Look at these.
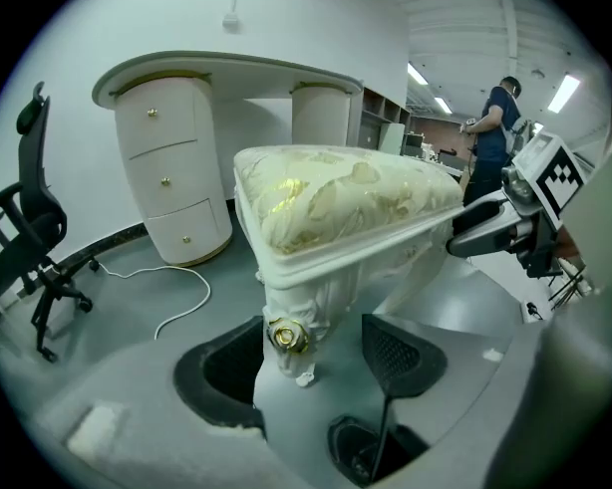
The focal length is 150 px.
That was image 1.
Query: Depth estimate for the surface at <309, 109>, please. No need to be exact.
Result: The surface at <309, 109> appears at a camera distance of 73 centimeters.
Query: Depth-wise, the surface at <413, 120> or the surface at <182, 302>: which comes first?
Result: In the comparison between the surface at <413, 120> and the surface at <182, 302>, the closer to the camera is the surface at <182, 302>.
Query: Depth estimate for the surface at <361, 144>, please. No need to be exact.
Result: The surface at <361, 144> appears at a camera distance of 132 centimeters.
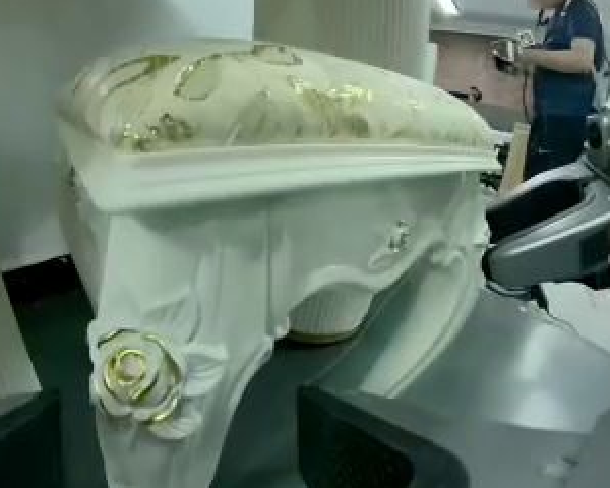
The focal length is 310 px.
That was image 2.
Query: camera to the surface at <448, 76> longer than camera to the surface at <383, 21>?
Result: Yes
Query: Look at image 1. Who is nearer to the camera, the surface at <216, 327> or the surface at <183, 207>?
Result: Looking at the surface at <216, 327> and the surface at <183, 207>, the camera sits closer to the surface at <216, 327>.
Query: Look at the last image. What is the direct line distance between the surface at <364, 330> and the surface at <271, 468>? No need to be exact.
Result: Taking depth into account, the surface at <364, 330> and the surface at <271, 468> are 36 centimeters apart.
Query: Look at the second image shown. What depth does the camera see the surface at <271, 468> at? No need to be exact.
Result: The distance between the lens and the surface at <271, 468> is 37 centimeters.
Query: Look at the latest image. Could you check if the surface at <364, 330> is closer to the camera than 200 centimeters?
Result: Yes
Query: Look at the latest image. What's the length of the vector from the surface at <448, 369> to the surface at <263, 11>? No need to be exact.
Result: The direct distance between the surface at <448, 369> and the surface at <263, 11> works out to 72 centimeters.
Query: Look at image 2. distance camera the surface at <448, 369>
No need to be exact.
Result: Looking through the camera, the surface at <448, 369> is about 63 centimeters away.
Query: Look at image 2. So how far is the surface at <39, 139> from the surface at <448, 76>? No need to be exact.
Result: The straight-line distance between the surface at <39, 139> and the surface at <448, 76> is 652 centimeters.
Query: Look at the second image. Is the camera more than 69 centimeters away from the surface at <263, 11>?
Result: No
